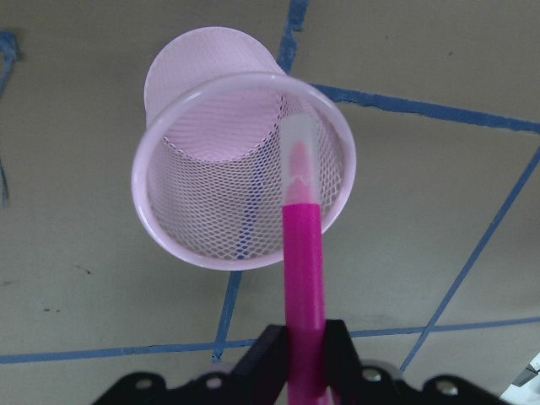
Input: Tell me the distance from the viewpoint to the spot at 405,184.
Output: 31.0 cm
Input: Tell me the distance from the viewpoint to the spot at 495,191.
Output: 34.2 cm
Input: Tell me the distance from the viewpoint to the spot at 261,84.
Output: 13.5 cm
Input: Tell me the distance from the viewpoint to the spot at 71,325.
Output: 30.4 cm
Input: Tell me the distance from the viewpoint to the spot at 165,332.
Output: 33.5 cm
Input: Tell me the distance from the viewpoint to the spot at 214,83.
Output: 13.1 cm
